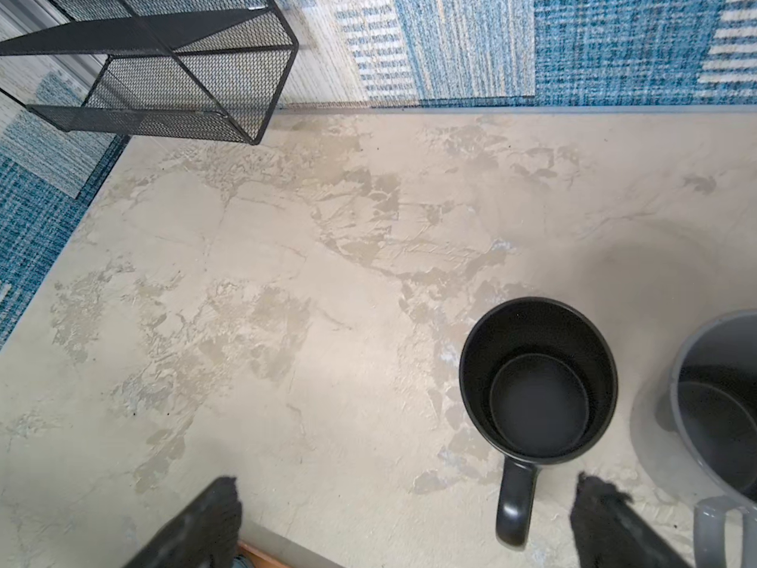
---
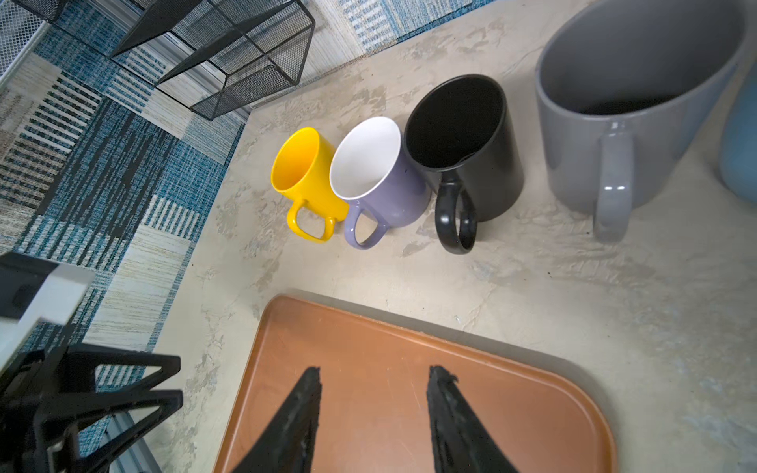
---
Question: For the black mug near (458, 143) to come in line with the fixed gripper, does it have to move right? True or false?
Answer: False

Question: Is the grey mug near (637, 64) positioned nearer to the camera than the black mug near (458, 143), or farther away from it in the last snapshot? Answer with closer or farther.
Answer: Closer

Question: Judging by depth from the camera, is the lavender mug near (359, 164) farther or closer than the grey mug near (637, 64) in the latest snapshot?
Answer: Farther

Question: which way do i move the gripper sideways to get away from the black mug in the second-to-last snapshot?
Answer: Left

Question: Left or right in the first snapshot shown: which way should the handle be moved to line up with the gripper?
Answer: Left

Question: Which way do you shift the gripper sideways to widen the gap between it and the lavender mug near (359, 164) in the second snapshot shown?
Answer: Right

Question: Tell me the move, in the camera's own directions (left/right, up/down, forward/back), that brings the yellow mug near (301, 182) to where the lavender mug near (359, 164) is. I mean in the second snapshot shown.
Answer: Right by 6.2 cm, then up by 2.4 cm, then forward by 2.1 cm

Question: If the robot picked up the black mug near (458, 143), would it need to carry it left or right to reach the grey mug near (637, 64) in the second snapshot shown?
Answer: Right

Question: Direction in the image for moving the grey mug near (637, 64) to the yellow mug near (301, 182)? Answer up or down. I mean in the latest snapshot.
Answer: Down

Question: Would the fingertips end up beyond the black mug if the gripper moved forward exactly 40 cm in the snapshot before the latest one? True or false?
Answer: True

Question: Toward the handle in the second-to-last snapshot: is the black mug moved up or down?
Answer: Down

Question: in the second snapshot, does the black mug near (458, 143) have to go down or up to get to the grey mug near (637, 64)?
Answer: Up

